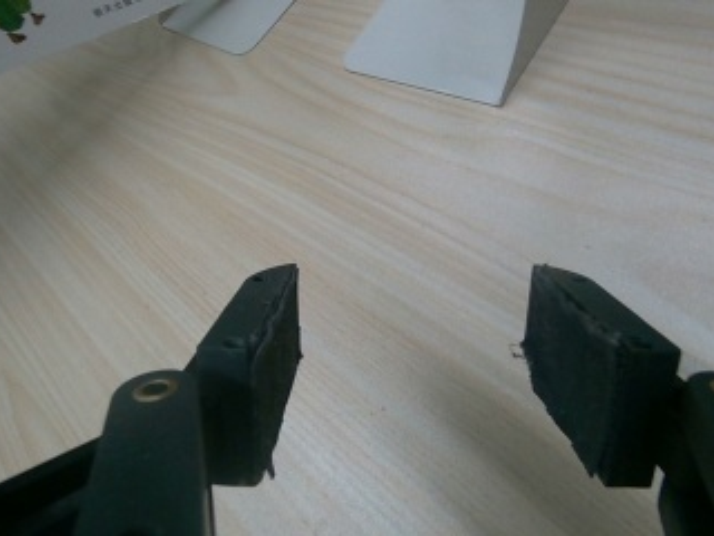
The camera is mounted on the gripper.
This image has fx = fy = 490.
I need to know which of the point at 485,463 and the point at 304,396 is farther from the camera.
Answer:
the point at 304,396
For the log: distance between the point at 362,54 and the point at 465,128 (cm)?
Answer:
around 7.0 centimetres
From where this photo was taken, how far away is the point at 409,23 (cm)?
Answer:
around 22.1 centimetres
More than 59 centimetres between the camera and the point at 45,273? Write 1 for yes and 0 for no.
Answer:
0
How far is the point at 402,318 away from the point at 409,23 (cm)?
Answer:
around 14.2 centimetres
